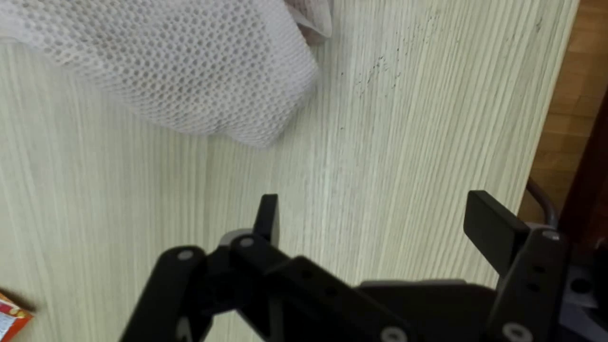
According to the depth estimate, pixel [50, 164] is 27.3 centimetres from the camera.
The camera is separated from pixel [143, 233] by 29.7 centimetres.
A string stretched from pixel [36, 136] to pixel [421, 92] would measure 30.2 centimetres.
